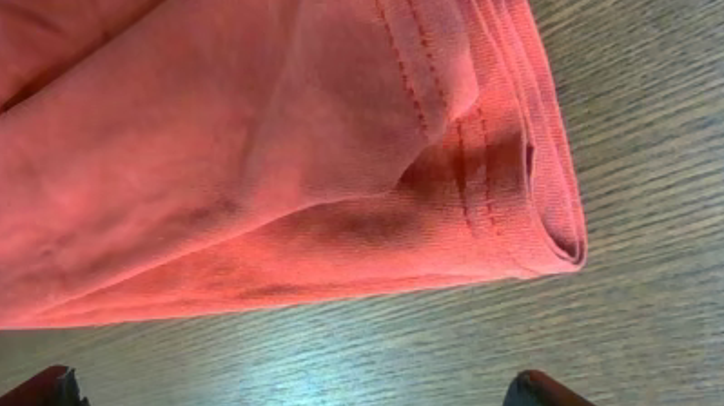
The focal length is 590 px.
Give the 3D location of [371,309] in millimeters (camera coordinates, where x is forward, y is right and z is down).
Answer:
(179, 2, 32)

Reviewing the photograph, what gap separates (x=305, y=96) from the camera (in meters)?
0.135

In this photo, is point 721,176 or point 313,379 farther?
point 313,379

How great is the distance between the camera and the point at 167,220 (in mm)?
182

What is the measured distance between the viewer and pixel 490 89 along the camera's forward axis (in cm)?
13.0

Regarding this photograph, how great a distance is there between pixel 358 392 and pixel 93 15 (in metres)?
0.145

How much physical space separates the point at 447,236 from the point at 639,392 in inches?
2.63

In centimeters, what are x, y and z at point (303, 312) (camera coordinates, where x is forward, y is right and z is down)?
(18.9, -1.9, 3.5)

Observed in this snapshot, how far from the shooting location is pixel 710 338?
0.487 ft

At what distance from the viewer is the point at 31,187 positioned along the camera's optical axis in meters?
0.197

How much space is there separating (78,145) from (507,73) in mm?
135

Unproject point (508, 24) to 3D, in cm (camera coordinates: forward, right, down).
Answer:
(12.8, 3.1, -3.8)

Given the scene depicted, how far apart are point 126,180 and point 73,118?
2.6cm

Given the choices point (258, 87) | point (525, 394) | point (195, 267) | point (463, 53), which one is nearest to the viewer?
point (525, 394)

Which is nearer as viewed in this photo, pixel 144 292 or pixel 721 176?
pixel 721 176

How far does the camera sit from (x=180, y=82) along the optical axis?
161mm

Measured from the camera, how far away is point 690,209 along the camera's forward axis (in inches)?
5.43

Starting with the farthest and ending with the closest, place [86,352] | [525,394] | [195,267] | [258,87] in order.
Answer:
[86,352]
[195,267]
[258,87]
[525,394]

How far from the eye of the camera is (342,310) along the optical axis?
0.183 meters

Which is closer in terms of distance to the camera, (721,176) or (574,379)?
(721,176)

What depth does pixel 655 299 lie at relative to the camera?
14.9 cm

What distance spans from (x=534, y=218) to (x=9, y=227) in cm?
18.8

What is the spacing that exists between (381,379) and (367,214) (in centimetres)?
6.3
